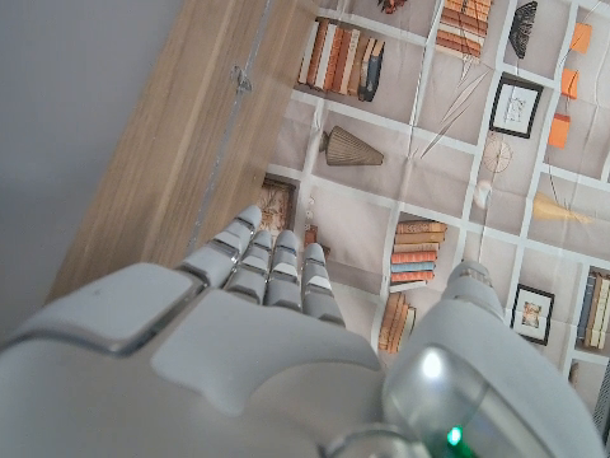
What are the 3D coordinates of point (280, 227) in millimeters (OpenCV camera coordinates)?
(-48, -3, 577)

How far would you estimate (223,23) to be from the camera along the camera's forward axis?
23.6 centimetres

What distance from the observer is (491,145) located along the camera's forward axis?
0.58 metres

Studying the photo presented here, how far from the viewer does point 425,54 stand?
58.2 cm

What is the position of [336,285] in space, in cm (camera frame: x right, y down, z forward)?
(6.7, 10.9, 57.8)

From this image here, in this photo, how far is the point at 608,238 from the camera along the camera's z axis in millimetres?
582

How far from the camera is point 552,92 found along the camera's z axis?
1.904ft

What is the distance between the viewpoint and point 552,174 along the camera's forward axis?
0.58 metres

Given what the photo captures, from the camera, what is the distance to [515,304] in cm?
58.3

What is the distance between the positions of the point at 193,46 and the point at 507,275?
2.216 feet

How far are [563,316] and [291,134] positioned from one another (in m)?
0.70

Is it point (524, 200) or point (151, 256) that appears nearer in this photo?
point (151, 256)

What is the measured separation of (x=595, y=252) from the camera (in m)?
0.58

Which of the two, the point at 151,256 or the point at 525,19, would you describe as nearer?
the point at 151,256

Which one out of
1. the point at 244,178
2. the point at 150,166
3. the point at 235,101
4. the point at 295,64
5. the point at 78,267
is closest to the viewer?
the point at 78,267

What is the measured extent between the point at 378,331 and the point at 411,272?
13.4cm

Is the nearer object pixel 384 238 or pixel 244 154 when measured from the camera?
pixel 244 154

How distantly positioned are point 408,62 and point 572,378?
0.74 metres

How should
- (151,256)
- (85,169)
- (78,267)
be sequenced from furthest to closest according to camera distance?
(151,256) > (78,267) > (85,169)

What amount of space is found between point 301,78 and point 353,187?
0.23 metres

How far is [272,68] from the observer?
1.336 ft

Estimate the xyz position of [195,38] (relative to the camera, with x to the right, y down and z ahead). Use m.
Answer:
(-0.075, -0.121, 0.206)

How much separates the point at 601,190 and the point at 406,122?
46.4 centimetres
